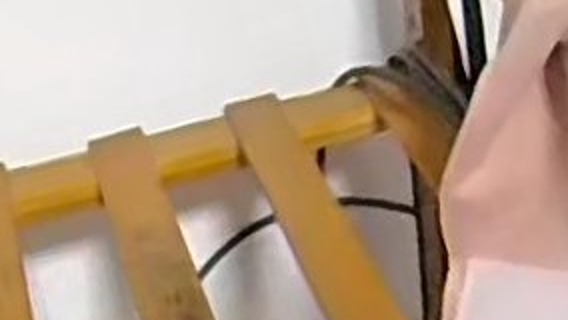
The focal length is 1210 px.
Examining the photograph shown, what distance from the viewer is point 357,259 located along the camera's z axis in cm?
37.1

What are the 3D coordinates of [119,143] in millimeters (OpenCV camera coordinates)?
(-61, -6, 456)

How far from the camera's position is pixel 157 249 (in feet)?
1.304

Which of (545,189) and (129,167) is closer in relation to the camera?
(545,189)

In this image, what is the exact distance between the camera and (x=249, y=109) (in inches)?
18.19

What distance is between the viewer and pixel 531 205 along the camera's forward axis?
13.37 inches

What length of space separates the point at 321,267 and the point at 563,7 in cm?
11.6

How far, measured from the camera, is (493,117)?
0.324 m

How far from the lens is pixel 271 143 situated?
1.438ft

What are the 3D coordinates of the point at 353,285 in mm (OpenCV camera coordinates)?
(21, 38, 363)

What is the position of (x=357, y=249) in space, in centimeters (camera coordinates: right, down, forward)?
(2.3, 2.8, 37.5)

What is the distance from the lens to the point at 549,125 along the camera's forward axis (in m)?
0.332

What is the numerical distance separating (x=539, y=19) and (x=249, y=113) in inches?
6.67

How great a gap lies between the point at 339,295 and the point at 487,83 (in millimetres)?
82

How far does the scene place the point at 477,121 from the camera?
0.325m

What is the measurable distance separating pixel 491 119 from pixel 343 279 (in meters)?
0.073

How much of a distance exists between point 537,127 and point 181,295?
122 mm

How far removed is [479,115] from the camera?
325mm

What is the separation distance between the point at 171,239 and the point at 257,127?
67 mm
